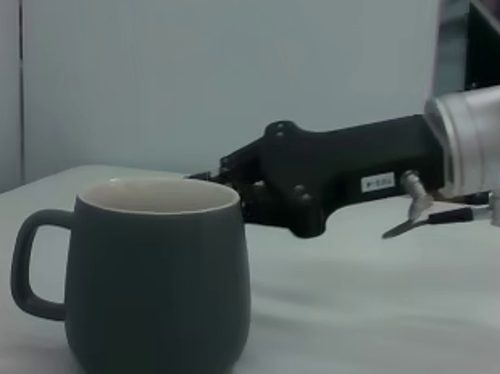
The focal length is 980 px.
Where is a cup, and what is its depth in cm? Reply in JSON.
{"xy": [157, 308], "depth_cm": 45.4}
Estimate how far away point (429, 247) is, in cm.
70.7
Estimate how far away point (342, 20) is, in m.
0.83
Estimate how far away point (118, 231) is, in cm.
45.1
